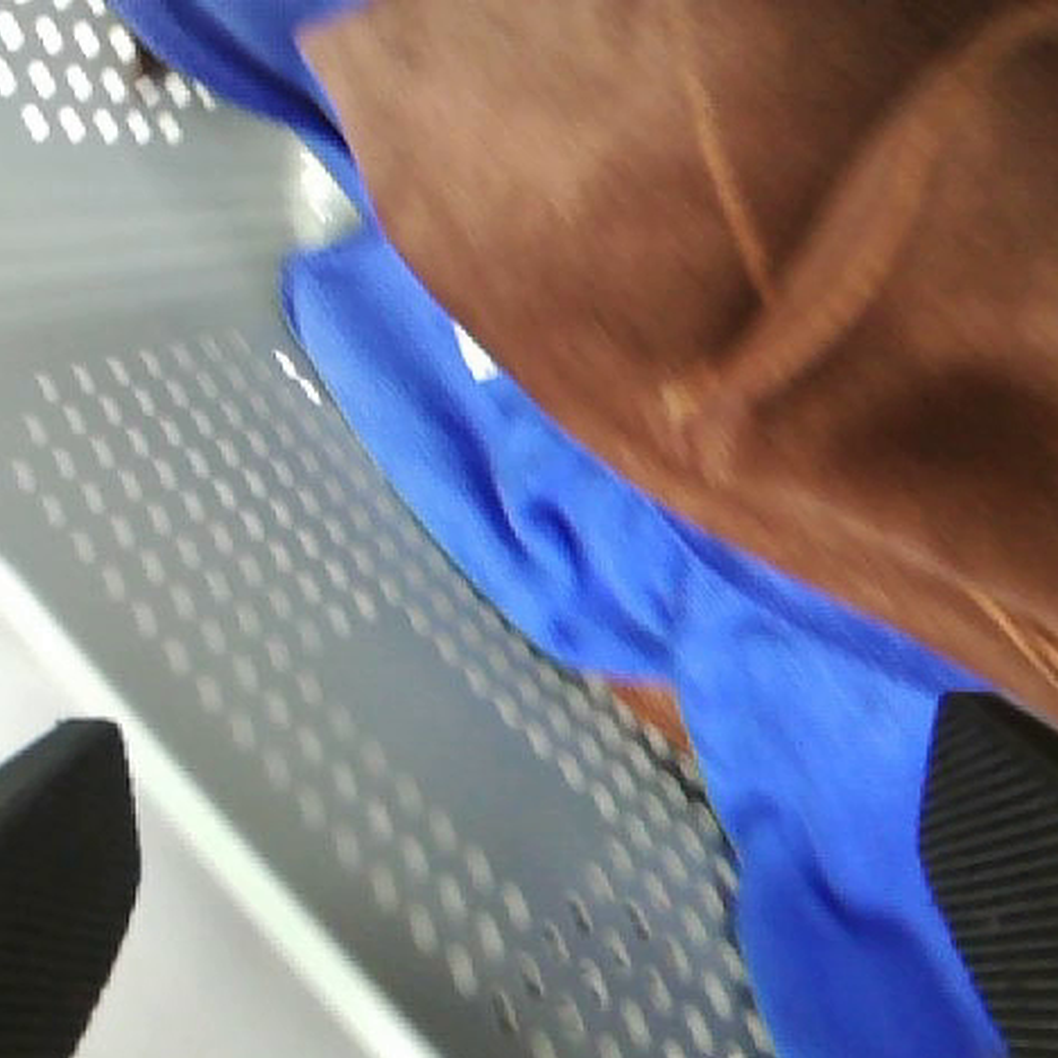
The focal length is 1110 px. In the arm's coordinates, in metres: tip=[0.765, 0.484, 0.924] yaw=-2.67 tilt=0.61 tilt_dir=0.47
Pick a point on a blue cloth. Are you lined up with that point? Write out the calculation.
Blue cloth: pixel (810, 701)
Where the gripper would land if lowered straight down: (802, 539)
Error right in the image ≈ -0.005 m
Error up in the image ≈ -0.050 m
Image right, in the arm's axes = (cos(yaw), sin(yaw)) = (cos(-2.67), sin(-2.67)) = (-0.891, -0.454)
Image up, in the arm's axes = (-sin(yaw), cos(yaw)) = (0.454, -0.891)
Move = error right × image right + error up × image up = -0.005 × (-0.891, -0.454) + (-0.050) × (0.454, -0.891) = (-0.018, 0.047) m
New position = tip + move = (0.765, 0.484) + (-0.018, 0.047) = (0.747, 0.531) m
Distance to move = √((-0.018)² + 0.047²) = 0.050 m
Lined up (within 0.02 m)? 0.050 ≥ 0.02, so no
